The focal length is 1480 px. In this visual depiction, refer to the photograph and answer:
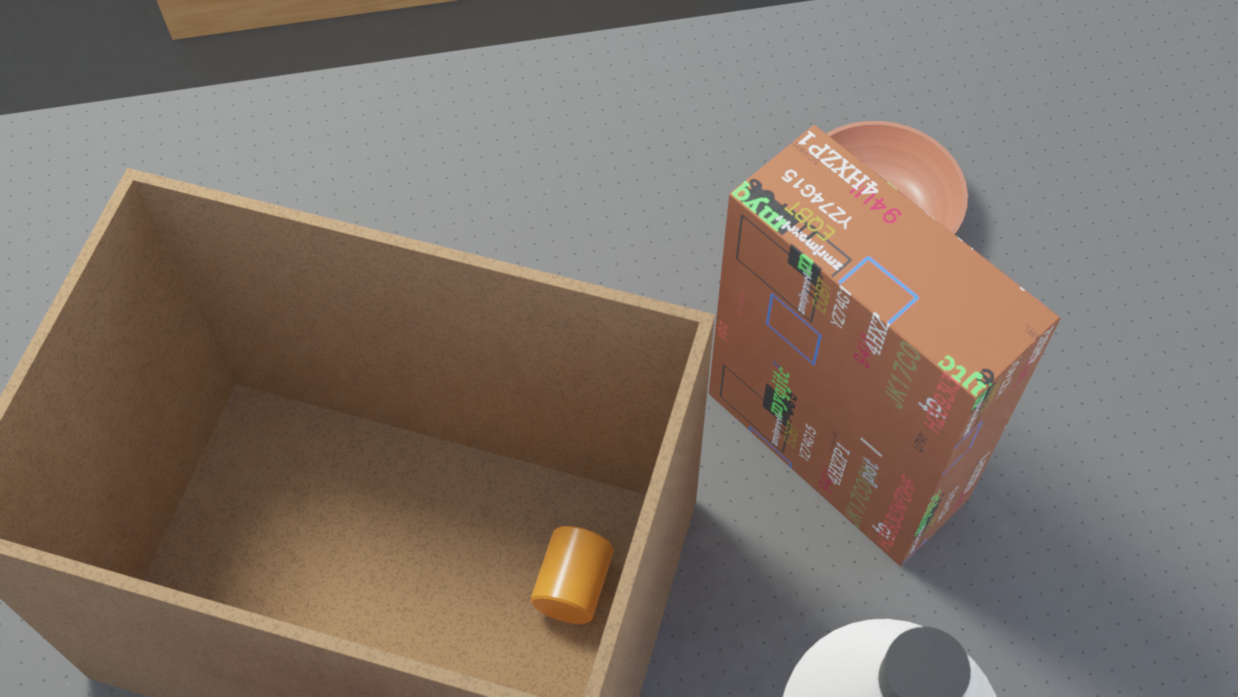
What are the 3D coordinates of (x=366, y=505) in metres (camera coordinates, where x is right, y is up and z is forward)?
(-0.150, -0.093, 0.878)

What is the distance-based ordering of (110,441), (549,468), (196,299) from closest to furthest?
(110,441) < (196,299) < (549,468)

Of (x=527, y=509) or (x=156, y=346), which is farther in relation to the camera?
(x=527, y=509)

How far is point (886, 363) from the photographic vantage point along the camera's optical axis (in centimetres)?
71.5

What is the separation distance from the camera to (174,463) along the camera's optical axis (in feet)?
2.819

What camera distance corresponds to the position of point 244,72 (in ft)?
6.848

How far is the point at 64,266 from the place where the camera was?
964 millimetres

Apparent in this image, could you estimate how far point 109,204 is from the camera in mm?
721

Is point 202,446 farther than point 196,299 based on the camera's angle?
Yes

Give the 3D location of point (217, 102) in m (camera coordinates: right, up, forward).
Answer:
(-0.279, 0.171, 1.028)

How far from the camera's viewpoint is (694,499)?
0.865 meters

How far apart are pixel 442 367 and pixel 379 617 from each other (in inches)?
6.00

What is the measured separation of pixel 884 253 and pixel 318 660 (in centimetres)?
32.1

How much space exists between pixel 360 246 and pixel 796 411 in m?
0.266

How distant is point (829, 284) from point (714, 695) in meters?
0.257

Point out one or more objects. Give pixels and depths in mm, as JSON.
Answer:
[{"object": "cylinder", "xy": [572, 575], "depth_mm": 818}]

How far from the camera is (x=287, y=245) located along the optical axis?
0.740 meters

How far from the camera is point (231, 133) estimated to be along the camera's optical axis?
1015 mm
